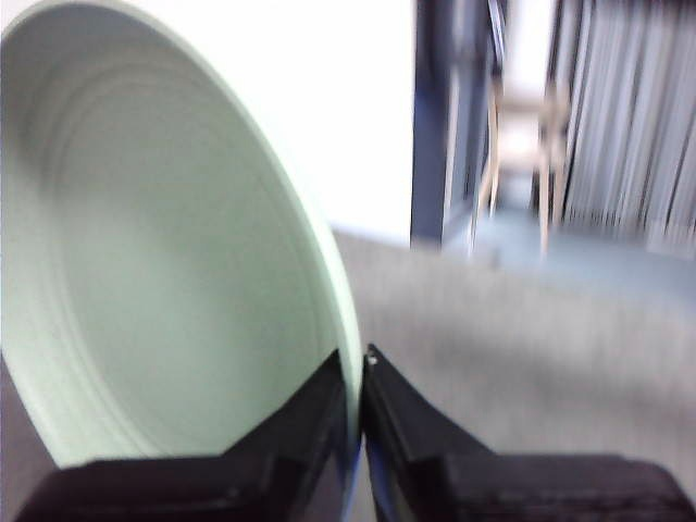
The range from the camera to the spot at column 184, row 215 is 6.2 in.
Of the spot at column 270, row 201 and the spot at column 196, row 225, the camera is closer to the spot at column 270, row 201.
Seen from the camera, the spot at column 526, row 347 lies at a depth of 25.7 in.
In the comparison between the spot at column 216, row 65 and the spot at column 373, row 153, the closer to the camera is the spot at column 216, row 65.
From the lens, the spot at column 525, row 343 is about 26.0 in away.
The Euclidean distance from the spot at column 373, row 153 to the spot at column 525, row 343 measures 34.1 in.
